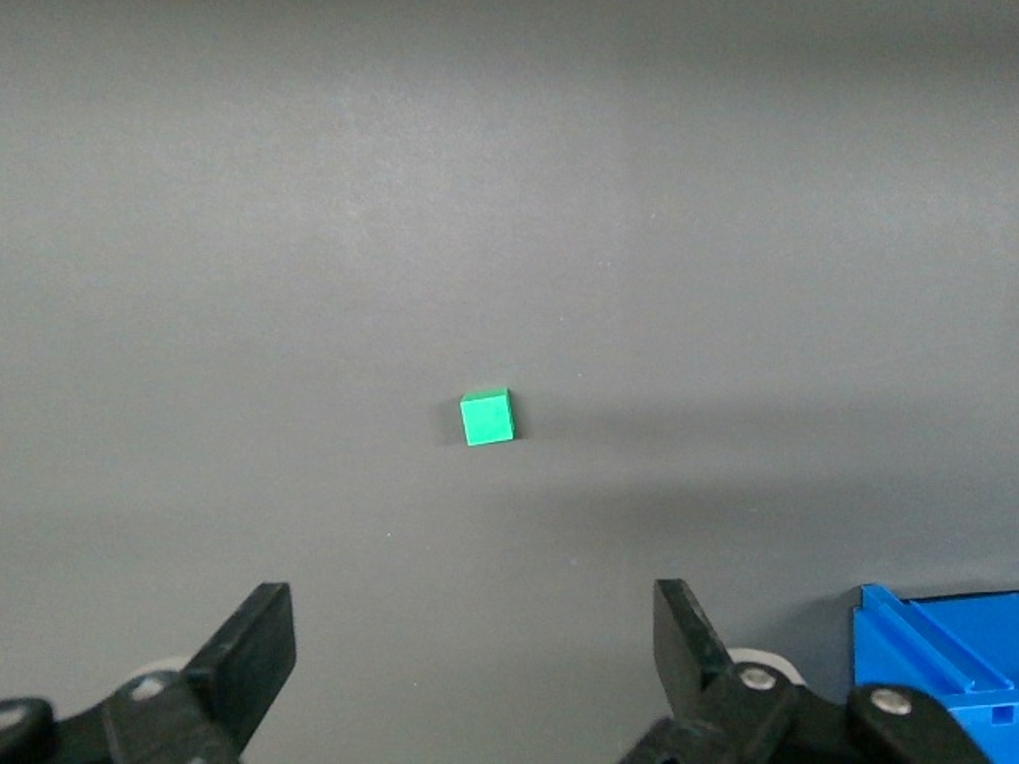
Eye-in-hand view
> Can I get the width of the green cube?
around 3.8 centimetres
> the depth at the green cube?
around 48.8 centimetres
